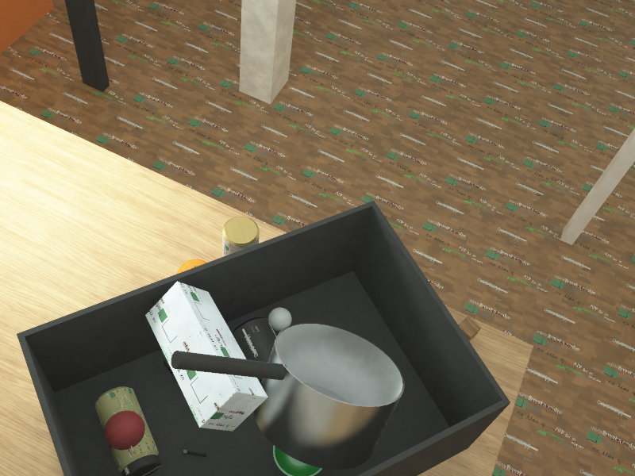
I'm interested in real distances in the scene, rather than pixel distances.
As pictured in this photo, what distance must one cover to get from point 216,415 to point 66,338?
0.915 feet

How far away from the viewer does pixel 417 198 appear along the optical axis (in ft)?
8.713

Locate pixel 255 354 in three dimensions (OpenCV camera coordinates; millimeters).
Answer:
(-105, 196, 1197)

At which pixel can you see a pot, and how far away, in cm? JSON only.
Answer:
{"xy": [309, 411], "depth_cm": 95.7}

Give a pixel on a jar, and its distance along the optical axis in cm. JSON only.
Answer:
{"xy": [144, 449], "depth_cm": 109.7}

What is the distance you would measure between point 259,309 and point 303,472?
12.25 inches

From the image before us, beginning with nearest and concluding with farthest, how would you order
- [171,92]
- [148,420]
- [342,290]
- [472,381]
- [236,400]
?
[236,400] → [472,381] → [148,420] → [342,290] → [171,92]

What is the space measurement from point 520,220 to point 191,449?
5.971 feet

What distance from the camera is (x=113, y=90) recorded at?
2.786 m

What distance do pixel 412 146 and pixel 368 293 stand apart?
1.538 m

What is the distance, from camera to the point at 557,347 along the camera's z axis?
2.371 m

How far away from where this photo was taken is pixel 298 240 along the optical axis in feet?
3.885

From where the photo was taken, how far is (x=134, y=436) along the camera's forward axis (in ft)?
3.469

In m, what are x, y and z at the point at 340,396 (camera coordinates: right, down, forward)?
(0.037, 0.258, 1.156)

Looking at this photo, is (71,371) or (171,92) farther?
(171,92)

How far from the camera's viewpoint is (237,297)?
4.069 ft

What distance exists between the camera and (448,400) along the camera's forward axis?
47.39 inches

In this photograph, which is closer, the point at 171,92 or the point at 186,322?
the point at 186,322

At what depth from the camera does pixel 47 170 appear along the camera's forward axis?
1.448 m
